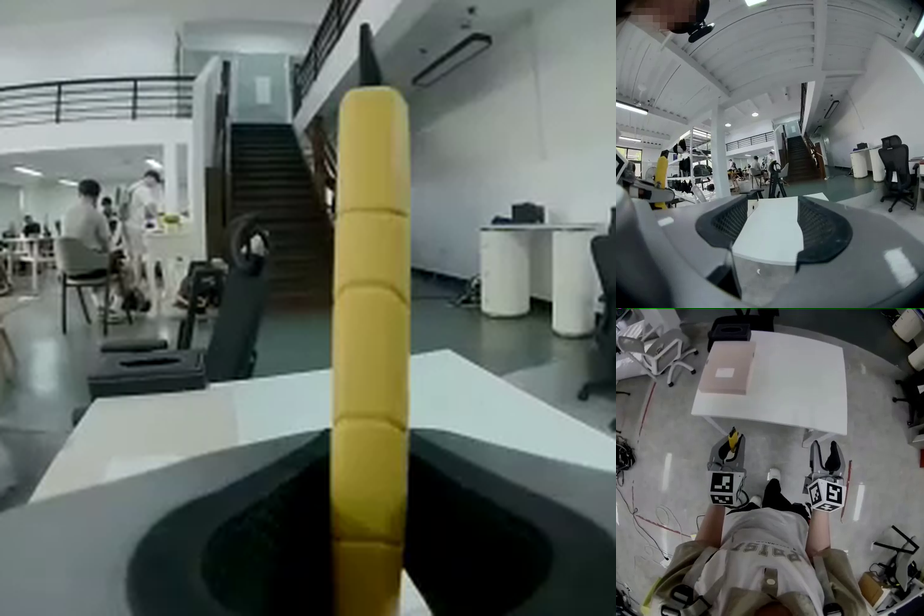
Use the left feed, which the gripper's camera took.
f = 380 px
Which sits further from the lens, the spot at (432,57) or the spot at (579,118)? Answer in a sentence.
Checking the spot at (579,118) against the spot at (432,57), the farther from the camera turns out to be the spot at (432,57).
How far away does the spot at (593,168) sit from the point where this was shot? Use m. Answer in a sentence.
From the viewpoint of this photo, the spot at (593,168) is 2.17m away.
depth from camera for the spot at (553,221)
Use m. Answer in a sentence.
Looking through the camera, the spot at (553,221) is about 2.68m away.
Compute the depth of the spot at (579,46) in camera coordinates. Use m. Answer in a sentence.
In this image, the depth of the spot at (579,46) is roughly 1.98m.
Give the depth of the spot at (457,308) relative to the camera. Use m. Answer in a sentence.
The estimated depth of the spot at (457,308) from the camera is 3.28m.
